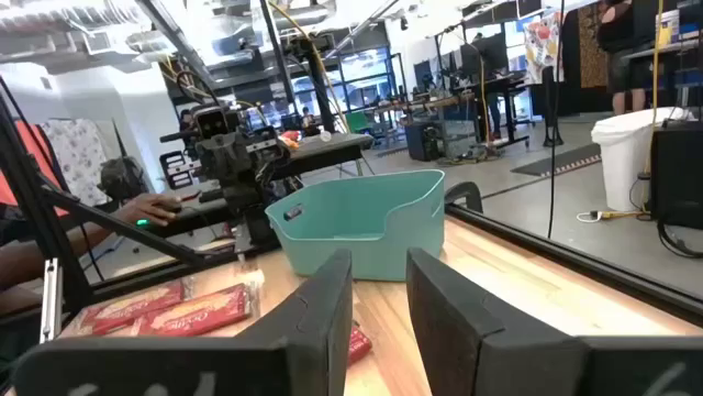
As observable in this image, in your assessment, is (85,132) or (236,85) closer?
(85,132)

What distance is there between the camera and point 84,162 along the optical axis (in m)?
3.899

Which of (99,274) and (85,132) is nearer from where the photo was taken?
(99,274)

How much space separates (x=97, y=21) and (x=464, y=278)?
5049mm

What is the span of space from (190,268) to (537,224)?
2.273 meters

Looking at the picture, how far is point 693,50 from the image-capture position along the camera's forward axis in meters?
2.179

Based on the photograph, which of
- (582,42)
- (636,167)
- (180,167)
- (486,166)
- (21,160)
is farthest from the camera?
(582,42)

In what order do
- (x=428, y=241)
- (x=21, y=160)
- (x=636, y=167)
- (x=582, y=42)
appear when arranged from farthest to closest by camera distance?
(x=582, y=42), (x=636, y=167), (x=21, y=160), (x=428, y=241)

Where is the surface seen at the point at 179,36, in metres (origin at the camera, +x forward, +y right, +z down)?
(3.885, -1.859, -1.803)

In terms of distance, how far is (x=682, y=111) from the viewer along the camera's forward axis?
207.8 centimetres

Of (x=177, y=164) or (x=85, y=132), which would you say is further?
(x=85, y=132)

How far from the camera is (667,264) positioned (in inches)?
65.92

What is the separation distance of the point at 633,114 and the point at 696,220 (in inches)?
30.18

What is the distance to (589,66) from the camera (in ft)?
15.641

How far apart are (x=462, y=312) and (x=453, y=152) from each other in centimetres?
486.6

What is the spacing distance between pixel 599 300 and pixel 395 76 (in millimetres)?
5305

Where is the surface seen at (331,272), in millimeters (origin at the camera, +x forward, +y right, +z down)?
(87, -4, 17)

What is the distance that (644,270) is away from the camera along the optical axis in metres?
1.671

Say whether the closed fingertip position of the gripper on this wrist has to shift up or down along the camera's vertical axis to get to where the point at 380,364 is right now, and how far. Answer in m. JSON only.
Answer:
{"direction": "down", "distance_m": 0.147}

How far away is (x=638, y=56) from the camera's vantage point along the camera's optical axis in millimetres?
2634

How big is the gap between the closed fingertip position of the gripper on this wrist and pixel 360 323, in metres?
0.348

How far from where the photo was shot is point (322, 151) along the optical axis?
41.84 inches

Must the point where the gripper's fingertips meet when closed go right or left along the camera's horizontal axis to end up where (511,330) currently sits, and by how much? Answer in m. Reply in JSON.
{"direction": "right", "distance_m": 0.017}

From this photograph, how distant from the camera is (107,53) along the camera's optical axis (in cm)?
441.5

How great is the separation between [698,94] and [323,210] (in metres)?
3.032

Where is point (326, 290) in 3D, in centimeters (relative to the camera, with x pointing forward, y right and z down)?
(7.5, -0.5, 1.9)

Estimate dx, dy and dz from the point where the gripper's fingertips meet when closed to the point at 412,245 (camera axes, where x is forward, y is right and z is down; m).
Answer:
(0.361, 0.074, 0.041)
